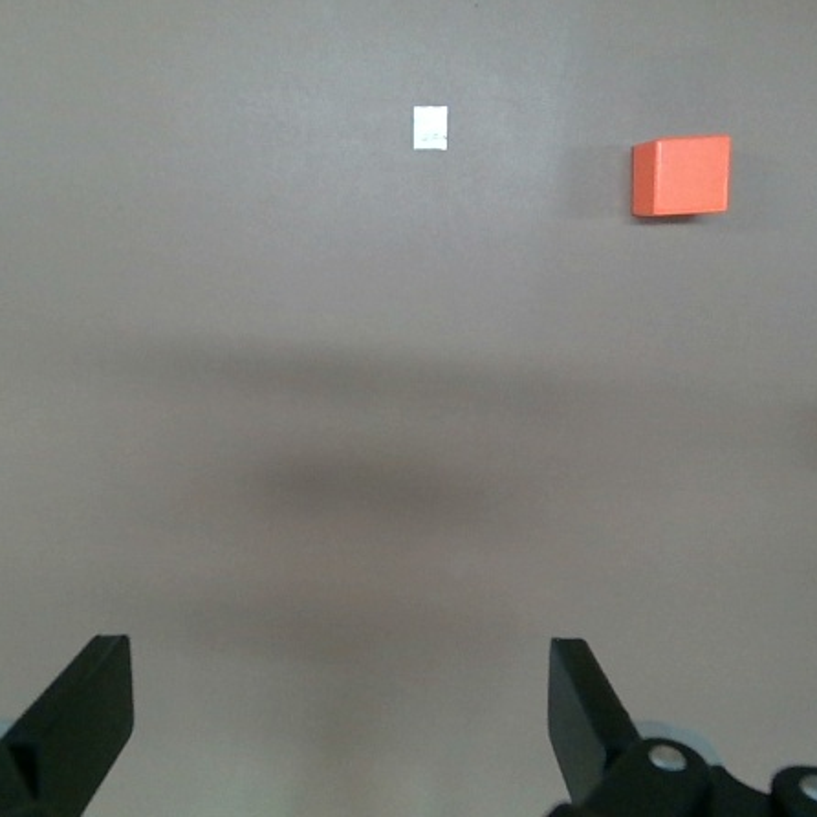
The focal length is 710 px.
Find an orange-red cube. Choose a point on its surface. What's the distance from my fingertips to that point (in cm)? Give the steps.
Where the fingertips would meet: at (342, 653), depth ≈ 16.4 cm
Orange-red cube: at (684, 171), depth ≈ 46.6 cm
Forward = object depth - fingertip depth = 46.6 - 16.4 = 30.2 cm
Right of the fingertips ≈ 20.7 cm
Down from the fingertips ≈ -20.4 cm
Distance = √(forward² + right² + down²) = √(30.2² + 20.7² + (-20.4)²) = 41.9 cm
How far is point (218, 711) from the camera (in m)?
0.62
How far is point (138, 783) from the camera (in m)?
0.64
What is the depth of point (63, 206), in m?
0.53
